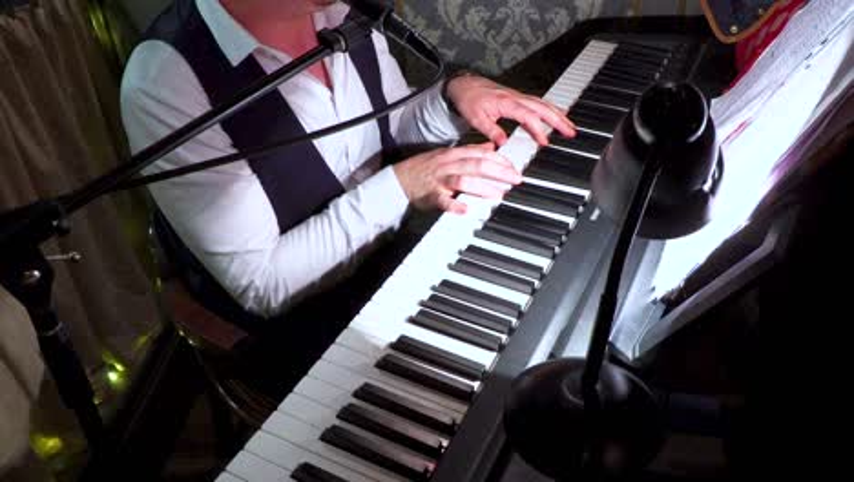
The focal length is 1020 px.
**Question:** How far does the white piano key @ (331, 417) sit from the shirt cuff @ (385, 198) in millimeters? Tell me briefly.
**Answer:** approx 357 mm

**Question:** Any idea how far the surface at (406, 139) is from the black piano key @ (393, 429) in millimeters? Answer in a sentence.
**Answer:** It's about 673 mm.

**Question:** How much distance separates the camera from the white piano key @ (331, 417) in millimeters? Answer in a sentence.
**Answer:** Its depth is about 868 mm.

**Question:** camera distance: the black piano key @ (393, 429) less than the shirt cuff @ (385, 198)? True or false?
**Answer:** True

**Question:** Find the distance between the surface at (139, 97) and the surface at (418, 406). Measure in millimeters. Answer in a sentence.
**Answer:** I'd say 448 mm.

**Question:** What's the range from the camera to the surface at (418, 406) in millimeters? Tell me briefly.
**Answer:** 871 mm, roughly.

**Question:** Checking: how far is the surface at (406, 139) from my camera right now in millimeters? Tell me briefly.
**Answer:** Close to 1452 mm.

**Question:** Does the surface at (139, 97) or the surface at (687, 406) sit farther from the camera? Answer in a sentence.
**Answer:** The surface at (139, 97) is further.

